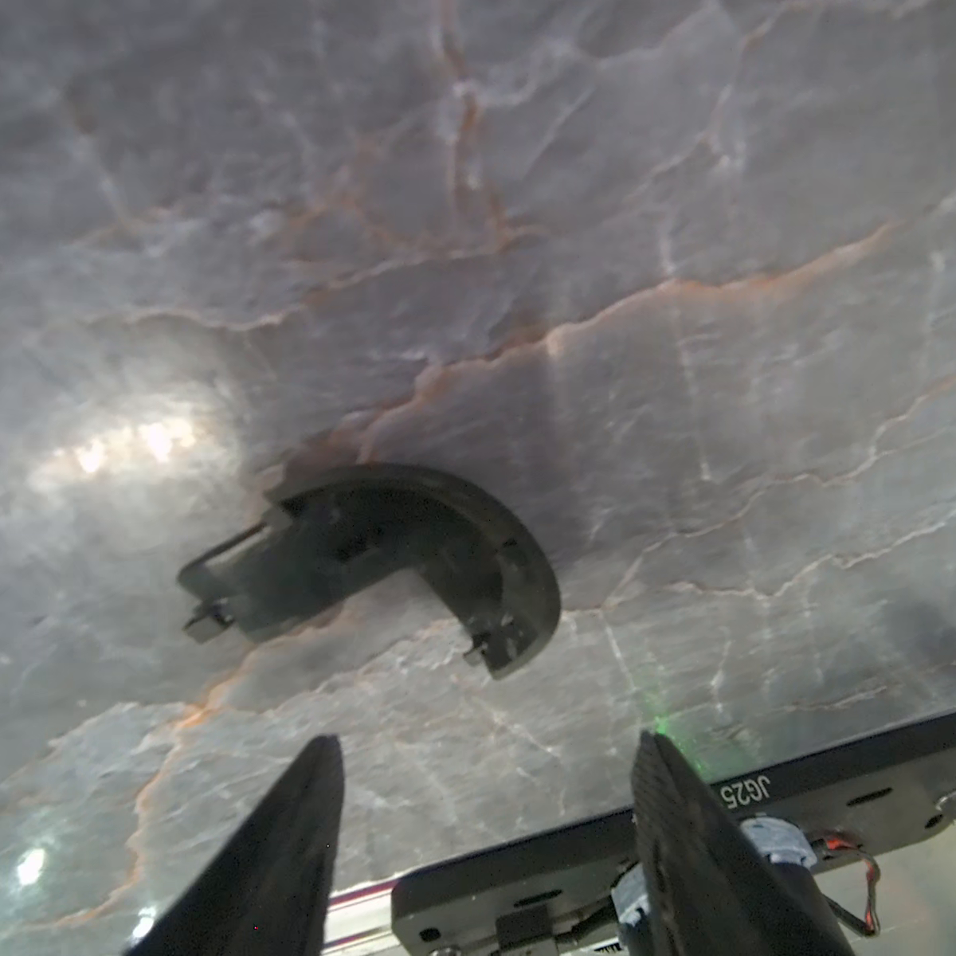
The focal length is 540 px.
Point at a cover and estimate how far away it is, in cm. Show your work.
Location: (397, 547)
Opposite edges: (222, 542), (559, 584)
Size in the image = sqrt((559 - 222)**2 + (584 - 542)**2) = 340 px
Physical size ~ 5.8 cm
Distance = focal length * physical size / size in the image = 540 * 5.8 / 340 = 9.2 cm
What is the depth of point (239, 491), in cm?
7.8
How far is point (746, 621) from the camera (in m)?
0.119
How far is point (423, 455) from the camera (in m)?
0.081
